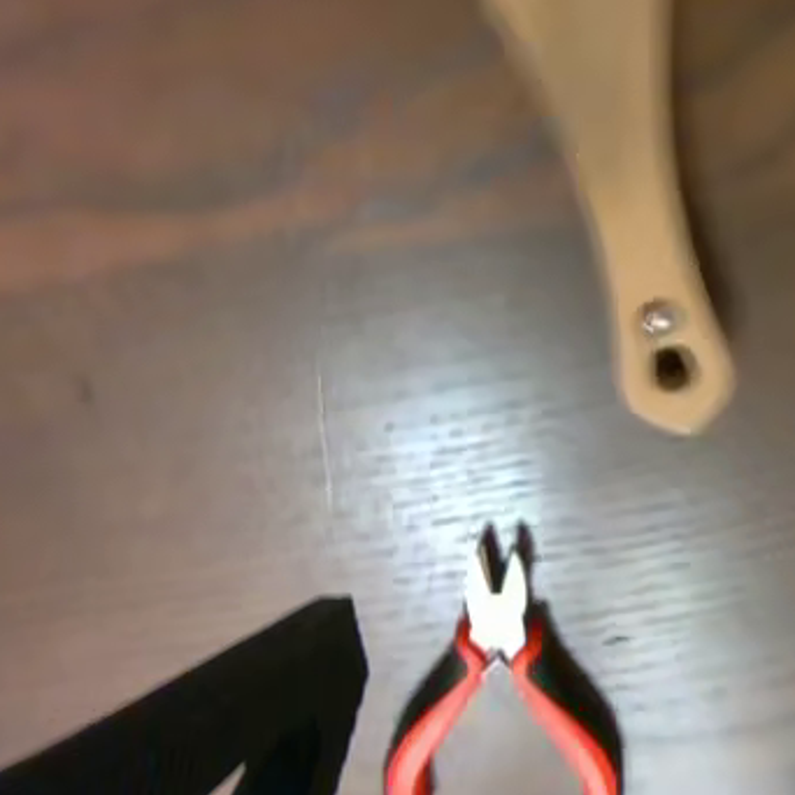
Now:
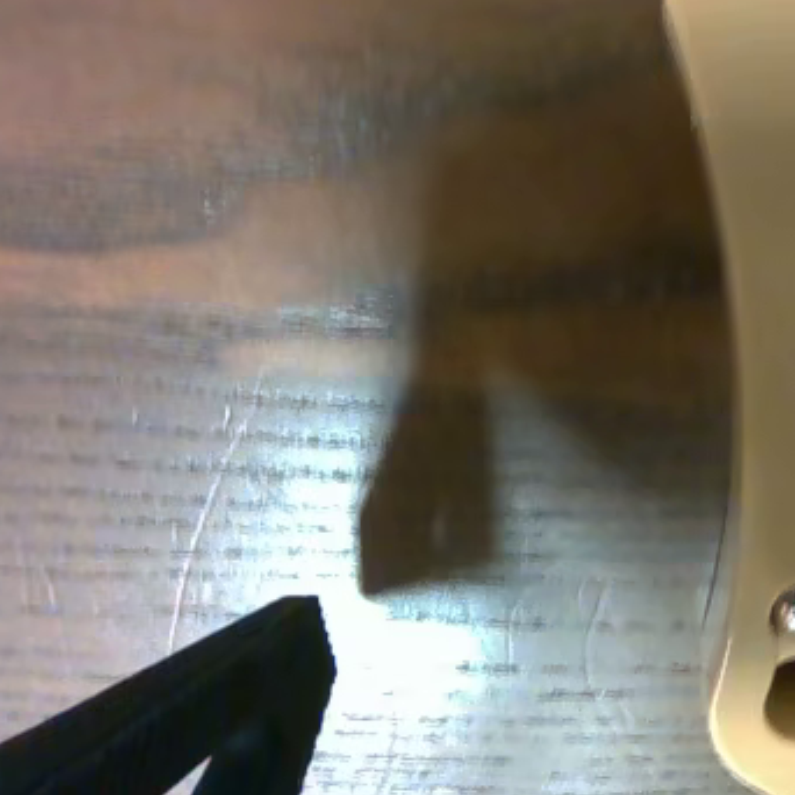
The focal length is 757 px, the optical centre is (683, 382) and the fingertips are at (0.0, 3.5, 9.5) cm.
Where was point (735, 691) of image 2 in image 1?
[633, 371]
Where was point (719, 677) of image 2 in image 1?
[622, 367]
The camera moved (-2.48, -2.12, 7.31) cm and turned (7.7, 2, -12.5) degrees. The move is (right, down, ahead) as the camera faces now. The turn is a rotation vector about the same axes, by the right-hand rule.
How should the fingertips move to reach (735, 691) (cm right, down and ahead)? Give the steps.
Match in image 1: (633, 371)
Lens distortion: small
Without the rotation = (633, 371) rotated by (-7.7, -2, 12.5) degrees = (599, 459)
Disparity in y = 459 − 691 = -232 px
Pixels from centre = 459 − 382 = 77 px
Depth = (focal length × move down − pixels from centre × move ahead) ÷ disparity = (757 × (-2.12) − 77 × 7.31) ÷ (-232) = (-1604.84 − 562.87) ÷ (-232) = -2167.71 ÷ (-232) = 9.3 cm
Right of the camera = (x − centre x) × depth ÷ focal length = (735 − 683) × 9.3 ÷ 757 = 0.6 cm
Down from the camera = (y − centre y) × depth ÷ focal length = (691 − 382) × 9.3 ÷ 757 = 3.8 cm
Offset = (right, down, depth) − fingertips = (0.6, 3.8, 9.3) − (0.0, 3.5, 9.5) = (0.6, 0.3, -0.2) cm
If I closed now, would that point be between the fingertips? yes
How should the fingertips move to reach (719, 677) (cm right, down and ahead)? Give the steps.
Match in image 1: (622, 367)
Lens distortion: small
Without the rotation = (622, 367) rotated by (-7.7, -2, 12.5) degrees = (589, 453)
Disparity in y = 453 − 677 = -224 px
Pixels from centre = 453 − 382 = 71 px
Depth = (focal length × move down − pixels from centre × move ahead) ÷ disparity = (757 × (-2.12) − 71 × 7.31) ÷ (-224) = (-1604.84 − 519.01) ÷ (-224) = -2123.85 ÷ (-224) = 9.5 cm
Right of the camera = (x − centre x) × depth ÷ focal length = (719 − 683) × 9.5 ÷ 757 = 0.5 cm
Down from the camera = (y − centre y) × depth ÷ focal length = (677 − 382) × 9.5 ÷ 757 = 3.7 cm
Offset = (right, down, depth) − fingertips = (0.5, 3.7, 9.5) − (0.0, 3.5, 9.5) = (0.5, 0.2, 0.0) cm
If I closed now, would that point be between the fingertips? yes
